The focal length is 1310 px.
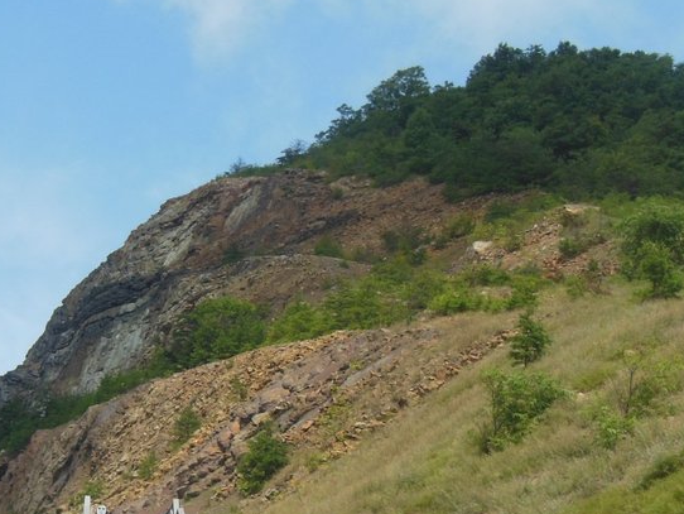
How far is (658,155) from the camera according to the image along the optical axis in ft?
221

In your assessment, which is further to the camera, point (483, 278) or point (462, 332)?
point (483, 278)

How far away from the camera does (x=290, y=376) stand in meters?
38.1

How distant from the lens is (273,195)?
71403mm

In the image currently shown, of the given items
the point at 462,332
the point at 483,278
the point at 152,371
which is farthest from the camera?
the point at 152,371

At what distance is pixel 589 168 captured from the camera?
66281 millimetres

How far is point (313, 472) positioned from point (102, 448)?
16.0 m

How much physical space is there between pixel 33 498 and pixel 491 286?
18548mm

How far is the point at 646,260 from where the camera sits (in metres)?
34.3

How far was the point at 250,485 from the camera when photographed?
31.3 meters

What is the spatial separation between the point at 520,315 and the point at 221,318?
21.6 meters

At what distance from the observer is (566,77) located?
8236 cm

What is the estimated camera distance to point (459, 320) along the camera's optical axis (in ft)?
123

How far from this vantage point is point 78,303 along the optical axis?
73861 mm

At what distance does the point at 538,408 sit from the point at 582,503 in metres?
5.82

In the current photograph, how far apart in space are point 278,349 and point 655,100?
42.1 metres

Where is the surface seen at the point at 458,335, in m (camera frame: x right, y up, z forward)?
(3.07, -2.08, 35.05)

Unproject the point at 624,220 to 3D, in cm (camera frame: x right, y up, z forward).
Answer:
(893, 111, 4312)

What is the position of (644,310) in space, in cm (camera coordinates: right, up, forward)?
(669, -121, 2998)

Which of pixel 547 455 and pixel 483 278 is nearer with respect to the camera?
pixel 547 455

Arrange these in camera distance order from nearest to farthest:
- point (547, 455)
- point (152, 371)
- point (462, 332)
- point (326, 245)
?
point (547, 455), point (462, 332), point (152, 371), point (326, 245)

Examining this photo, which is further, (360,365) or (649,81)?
(649,81)

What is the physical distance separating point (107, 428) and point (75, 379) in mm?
22692
